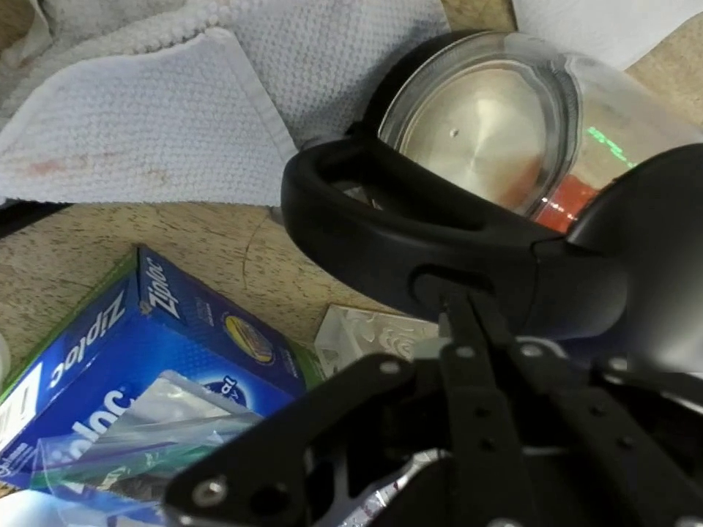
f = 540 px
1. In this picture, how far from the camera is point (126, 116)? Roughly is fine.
around 250 mm
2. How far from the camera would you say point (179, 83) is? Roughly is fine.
around 253 mm
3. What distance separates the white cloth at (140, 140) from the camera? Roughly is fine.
around 263 mm
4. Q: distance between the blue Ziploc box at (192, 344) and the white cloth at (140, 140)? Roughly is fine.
around 108 mm
